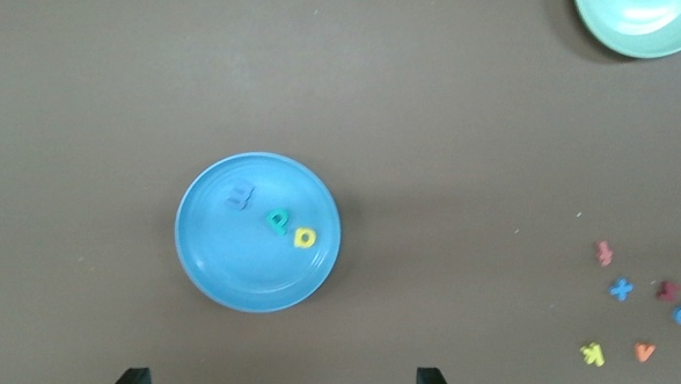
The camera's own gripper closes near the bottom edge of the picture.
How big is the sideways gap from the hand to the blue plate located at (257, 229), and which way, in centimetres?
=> 6.0 centimetres to the left
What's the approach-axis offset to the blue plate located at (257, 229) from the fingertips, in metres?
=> about 0.395 metres
